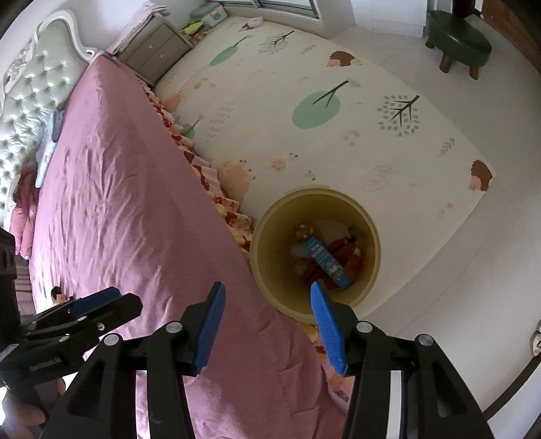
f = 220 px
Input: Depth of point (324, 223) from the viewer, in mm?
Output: Its depth is about 681 mm.
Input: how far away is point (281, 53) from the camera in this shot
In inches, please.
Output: Estimated at 34.1 in.
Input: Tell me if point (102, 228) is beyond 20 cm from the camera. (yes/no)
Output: yes
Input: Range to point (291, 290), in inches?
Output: I'd say 22.0 in.
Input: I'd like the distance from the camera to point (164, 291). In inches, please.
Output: Maybe 10.1 in.
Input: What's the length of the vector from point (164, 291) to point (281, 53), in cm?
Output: I get 113.8 cm.
